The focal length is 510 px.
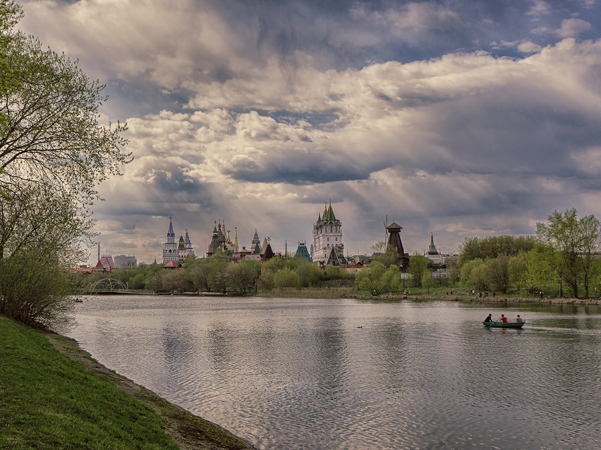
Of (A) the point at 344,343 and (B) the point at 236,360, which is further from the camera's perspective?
(A) the point at 344,343

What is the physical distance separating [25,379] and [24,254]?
20.6m

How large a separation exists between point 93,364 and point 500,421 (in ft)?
67.5

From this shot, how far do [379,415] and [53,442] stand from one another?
1424 centimetres

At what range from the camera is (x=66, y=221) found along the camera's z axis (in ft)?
87.6

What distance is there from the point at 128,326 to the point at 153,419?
44726 millimetres

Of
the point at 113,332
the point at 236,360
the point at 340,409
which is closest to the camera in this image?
the point at 340,409

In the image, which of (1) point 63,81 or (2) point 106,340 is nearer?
(1) point 63,81

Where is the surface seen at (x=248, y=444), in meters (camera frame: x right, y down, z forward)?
(-1.79, 7.51, 17.46)

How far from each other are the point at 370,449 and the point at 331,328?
37680 millimetres

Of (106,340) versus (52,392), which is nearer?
(52,392)

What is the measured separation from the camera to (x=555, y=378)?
29.9 metres

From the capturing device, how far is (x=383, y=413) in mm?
22074

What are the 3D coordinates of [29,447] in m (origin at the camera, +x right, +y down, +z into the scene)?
(-5.73, 4.69, 10.43)

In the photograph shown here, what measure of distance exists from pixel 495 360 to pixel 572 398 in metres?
9.99

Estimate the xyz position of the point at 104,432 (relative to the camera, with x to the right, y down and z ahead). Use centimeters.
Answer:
(-516, 547, 1316)

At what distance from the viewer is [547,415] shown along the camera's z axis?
22.5 meters

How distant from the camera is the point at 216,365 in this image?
3243 centimetres

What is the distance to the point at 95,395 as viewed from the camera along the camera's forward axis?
17.5 meters

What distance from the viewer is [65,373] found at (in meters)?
19.9

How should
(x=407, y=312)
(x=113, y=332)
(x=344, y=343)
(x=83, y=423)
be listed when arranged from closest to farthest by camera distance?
(x=83, y=423), (x=344, y=343), (x=113, y=332), (x=407, y=312)

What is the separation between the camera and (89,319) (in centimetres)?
6937

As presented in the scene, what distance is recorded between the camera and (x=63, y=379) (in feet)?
61.7
